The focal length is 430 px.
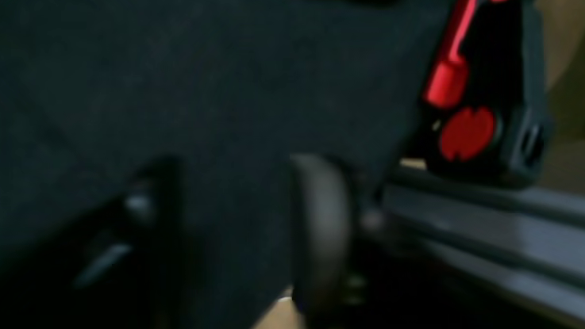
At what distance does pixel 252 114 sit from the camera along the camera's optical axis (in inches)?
6.24

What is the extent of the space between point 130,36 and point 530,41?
156mm

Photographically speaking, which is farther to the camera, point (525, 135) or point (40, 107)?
point (525, 135)

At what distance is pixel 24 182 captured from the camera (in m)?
0.121

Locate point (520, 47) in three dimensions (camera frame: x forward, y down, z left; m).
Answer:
(0.186, -0.046, -0.090)

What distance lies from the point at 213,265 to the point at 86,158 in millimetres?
62

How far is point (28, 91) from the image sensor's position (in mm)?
119

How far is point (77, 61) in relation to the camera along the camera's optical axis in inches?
4.94

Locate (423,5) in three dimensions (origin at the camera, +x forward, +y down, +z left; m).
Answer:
(0.192, -0.066, -0.053)

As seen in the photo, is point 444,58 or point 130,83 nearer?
point 130,83

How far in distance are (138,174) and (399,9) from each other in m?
0.123

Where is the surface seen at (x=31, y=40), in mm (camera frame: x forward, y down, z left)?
(118, -35, 74)

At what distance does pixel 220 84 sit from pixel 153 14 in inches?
1.21

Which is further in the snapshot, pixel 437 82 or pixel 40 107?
pixel 437 82

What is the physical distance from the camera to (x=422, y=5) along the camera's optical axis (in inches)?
7.53

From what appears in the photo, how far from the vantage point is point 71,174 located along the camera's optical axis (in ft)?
0.421

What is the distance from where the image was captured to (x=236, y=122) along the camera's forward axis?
156mm

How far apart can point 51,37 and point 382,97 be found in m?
0.126

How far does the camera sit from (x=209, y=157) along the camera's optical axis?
0.502 feet

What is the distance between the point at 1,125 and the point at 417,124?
0.163 m

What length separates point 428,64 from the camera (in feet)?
0.653
